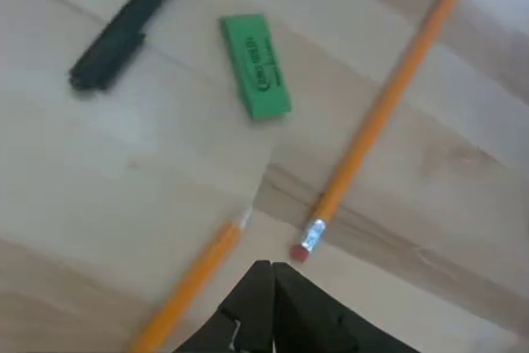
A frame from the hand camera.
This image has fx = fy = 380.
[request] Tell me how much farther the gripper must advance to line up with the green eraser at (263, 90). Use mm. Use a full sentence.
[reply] Ignoring sideways offset, the green eraser at (263, 90) is ahead of the fingertips along the gripper's pointing direction by 80mm.
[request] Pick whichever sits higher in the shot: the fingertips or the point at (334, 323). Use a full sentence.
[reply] The fingertips are higher in the shot.
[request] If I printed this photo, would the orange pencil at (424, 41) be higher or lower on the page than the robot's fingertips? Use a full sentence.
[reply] The orange pencil at (424, 41) is higher in the photo.
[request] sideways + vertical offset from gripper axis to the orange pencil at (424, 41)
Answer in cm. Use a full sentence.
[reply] Aligning the claw with the orange pencil at (424, 41) in the gripper's own frame takes 9.2cm right and 6.9cm up.
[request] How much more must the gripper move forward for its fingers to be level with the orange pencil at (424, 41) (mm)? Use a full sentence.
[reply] Along where the gripper points, the separation between its tips and the orange pencil at (424, 41) is 128mm.
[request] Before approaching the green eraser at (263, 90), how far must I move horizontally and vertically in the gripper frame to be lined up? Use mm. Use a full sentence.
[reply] To center the green eraser at (263, 90) on the tool axis, the gripper moves 2mm right and 46mm up.
